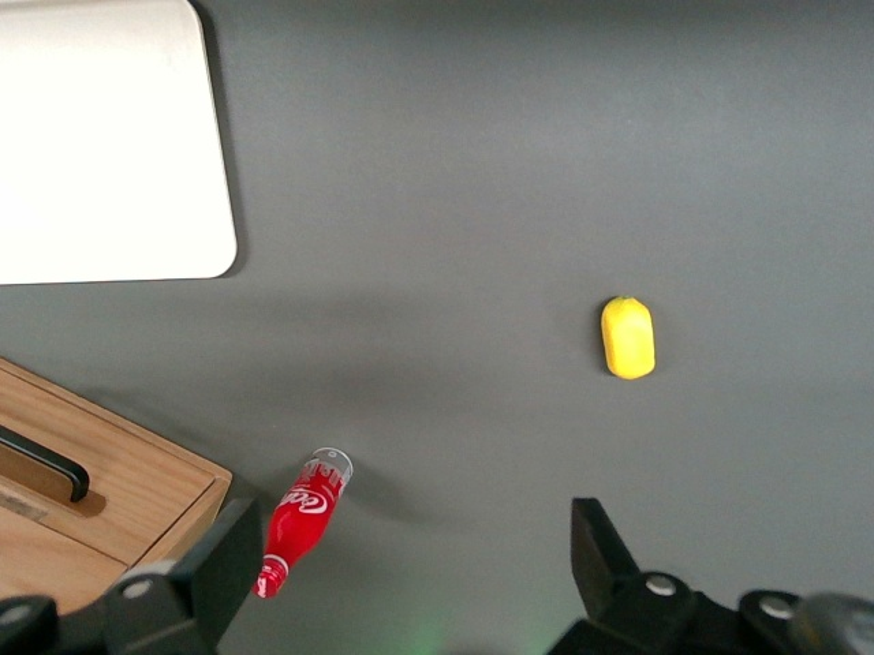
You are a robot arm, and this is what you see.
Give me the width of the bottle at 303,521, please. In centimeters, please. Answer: roughly 5.2 cm
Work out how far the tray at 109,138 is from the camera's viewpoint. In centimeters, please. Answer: roughly 52.2 cm
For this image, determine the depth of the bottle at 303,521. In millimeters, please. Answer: roughly 491 mm
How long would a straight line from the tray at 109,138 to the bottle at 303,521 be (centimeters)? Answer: roughly 42.5 cm
